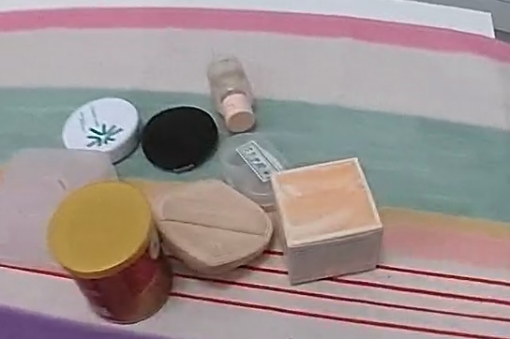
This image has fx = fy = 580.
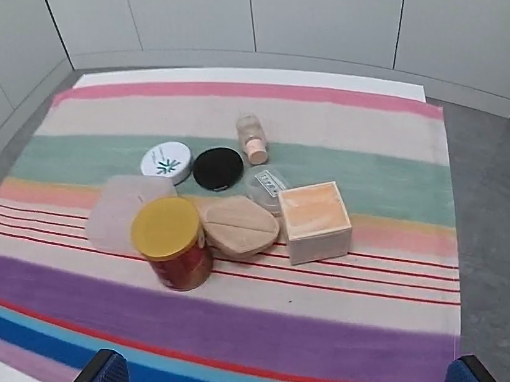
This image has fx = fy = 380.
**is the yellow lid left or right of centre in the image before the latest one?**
Left.

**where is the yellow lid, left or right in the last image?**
Left.

